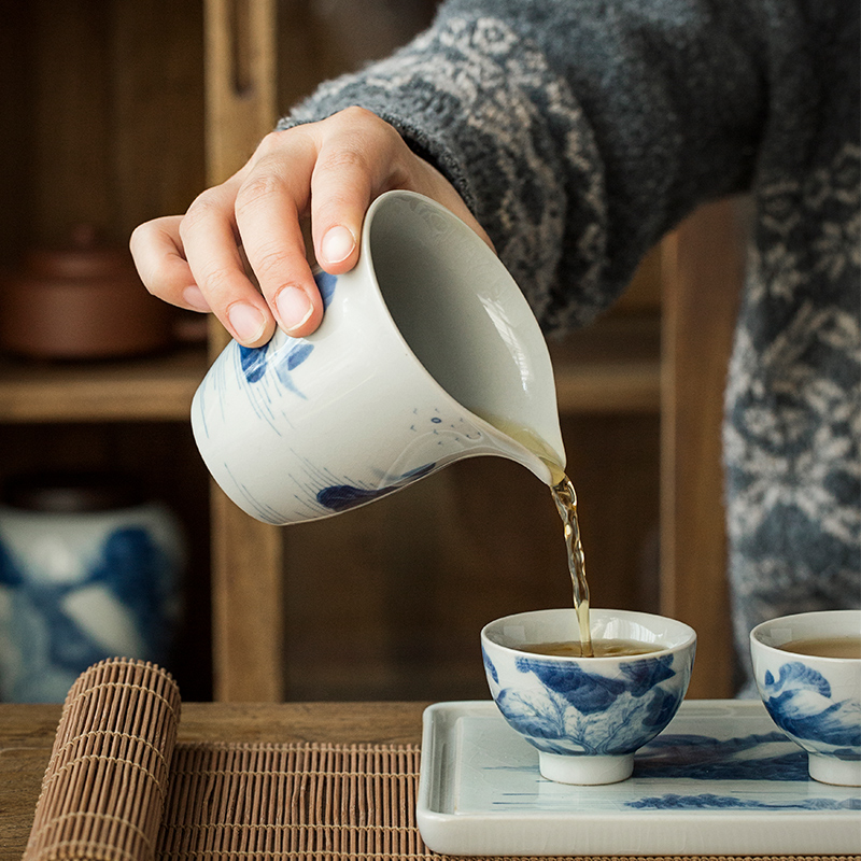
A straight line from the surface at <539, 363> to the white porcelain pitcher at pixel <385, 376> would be 3 inches long.
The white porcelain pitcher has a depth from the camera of 18 inches.
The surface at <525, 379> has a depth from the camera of 21 inches.
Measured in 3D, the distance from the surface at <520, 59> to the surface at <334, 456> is 9 inches.
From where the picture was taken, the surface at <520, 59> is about 26 inches away.
